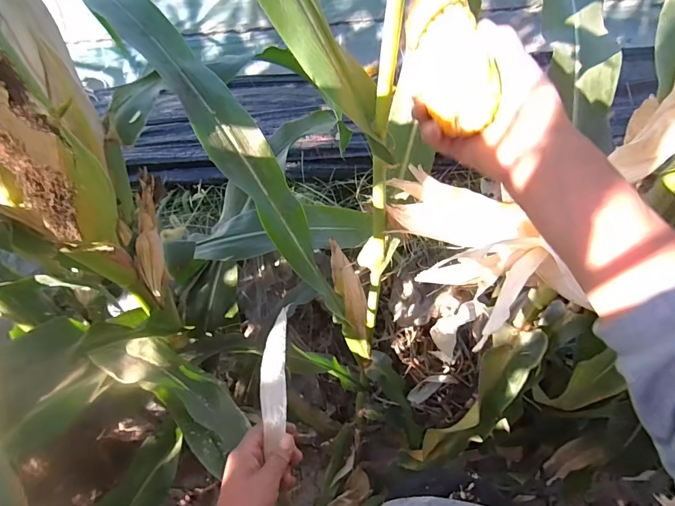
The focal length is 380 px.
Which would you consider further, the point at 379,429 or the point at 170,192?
the point at 379,429

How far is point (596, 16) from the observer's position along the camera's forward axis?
1.907ft

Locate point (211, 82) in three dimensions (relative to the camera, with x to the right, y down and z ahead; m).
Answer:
(-0.169, -0.229, 0.510)

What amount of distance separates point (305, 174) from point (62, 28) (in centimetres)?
178.0

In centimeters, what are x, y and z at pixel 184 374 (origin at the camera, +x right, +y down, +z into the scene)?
(-20.7, 16.4, 51.5)

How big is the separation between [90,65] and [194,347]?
2.108 meters

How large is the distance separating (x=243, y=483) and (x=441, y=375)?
3.044 feet

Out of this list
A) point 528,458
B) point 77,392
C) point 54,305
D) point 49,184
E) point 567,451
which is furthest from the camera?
point 528,458

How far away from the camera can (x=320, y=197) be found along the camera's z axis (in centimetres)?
99.9

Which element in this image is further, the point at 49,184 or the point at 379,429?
the point at 379,429

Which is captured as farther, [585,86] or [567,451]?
[567,451]

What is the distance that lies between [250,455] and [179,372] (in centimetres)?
17.6

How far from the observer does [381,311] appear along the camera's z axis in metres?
1.302

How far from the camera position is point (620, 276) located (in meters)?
0.267

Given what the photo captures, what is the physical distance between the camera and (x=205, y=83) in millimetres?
506

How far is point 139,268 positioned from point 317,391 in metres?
0.858

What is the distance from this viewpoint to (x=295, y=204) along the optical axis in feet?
1.846

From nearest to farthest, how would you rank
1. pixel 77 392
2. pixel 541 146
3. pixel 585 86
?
pixel 541 146 < pixel 77 392 < pixel 585 86

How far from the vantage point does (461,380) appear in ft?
3.790

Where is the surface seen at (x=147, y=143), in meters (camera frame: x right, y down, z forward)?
(-0.579, -0.334, 1.161)

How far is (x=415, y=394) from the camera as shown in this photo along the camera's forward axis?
48.52 inches

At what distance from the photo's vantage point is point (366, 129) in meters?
0.346

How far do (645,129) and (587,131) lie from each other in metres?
0.262
